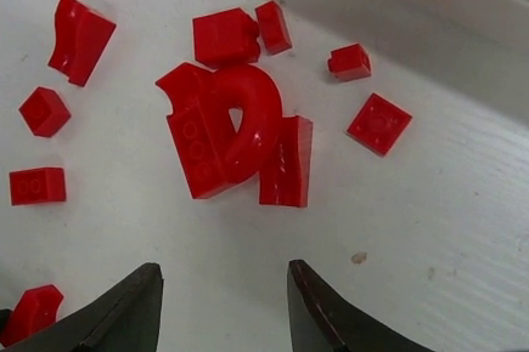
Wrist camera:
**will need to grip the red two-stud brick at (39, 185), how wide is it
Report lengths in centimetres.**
1.5 centimetres.

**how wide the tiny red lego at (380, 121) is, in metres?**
0.016 metres.

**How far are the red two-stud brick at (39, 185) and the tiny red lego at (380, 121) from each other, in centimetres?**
14.8 centimetres.

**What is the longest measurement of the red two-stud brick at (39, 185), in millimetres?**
26 millimetres.

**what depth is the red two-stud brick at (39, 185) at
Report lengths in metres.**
0.214 metres.

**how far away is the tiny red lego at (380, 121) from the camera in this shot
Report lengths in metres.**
0.164 metres.

